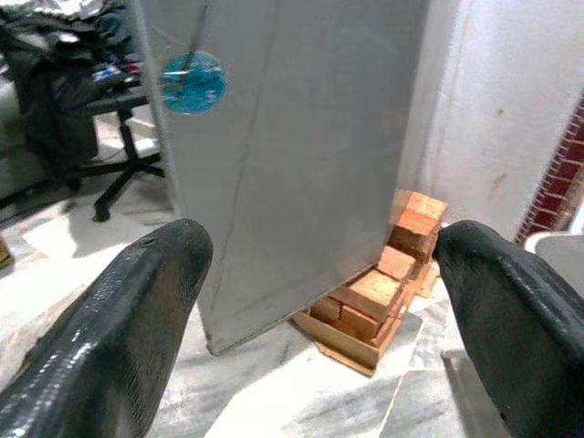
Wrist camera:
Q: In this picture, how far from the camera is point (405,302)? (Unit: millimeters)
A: 1011 millimeters
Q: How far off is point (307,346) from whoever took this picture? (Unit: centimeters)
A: 92.4 centimeters
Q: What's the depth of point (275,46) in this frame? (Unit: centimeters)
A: 42.8 centimeters
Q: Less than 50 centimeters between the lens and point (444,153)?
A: no
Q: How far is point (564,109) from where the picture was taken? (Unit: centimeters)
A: 85.9 centimeters
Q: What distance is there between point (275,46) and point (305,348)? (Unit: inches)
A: 28.5 inches
